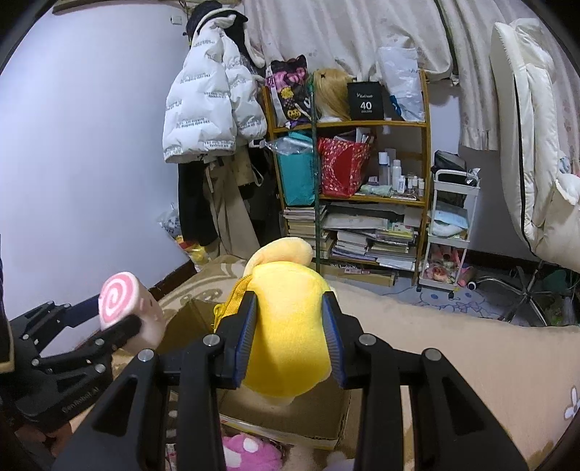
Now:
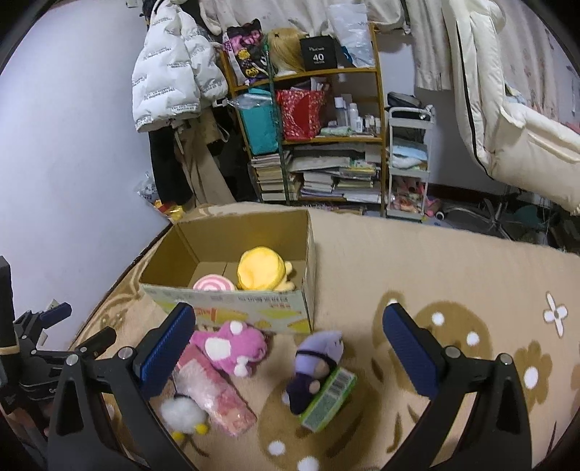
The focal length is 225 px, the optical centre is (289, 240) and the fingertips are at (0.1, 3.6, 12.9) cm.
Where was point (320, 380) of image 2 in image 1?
out of view
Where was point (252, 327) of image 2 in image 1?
[269, 444]
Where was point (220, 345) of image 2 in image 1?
[230, 455]
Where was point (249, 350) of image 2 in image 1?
[262, 470]
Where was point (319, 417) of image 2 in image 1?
out of view
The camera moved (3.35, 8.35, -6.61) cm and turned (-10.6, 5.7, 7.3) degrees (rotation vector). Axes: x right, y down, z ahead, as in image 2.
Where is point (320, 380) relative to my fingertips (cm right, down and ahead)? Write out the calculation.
Match in image 1: out of view, so can't triangulate
Depth ≈ 20.4 cm
Right of the camera ≈ 3.4 cm
Down from the camera ≈ 14.9 cm
From the fingertips = (right, down, depth) − fingertips = (3.4, 14.9, 20.4) − (0.1, 3.6, 12.9) = (3.3, 11.3, 7.5) cm
Would closing now pinch that exact spot? no
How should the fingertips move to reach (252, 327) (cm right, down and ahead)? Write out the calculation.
Match in image 1: (269, 444)
Lens distortion: too large to triangulate
Depth ≈ 27.2 cm
Right of the camera ≈ -4.7 cm
Down from the camera ≈ 11.3 cm
From the fingertips = (right, down, depth) − fingertips = (-4.7, 11.3, 27.2) − (0.1, 3.6, 12.9) = (-4.8, 7.7, 14.3) cm
Would closing now pinch that exact spot? no
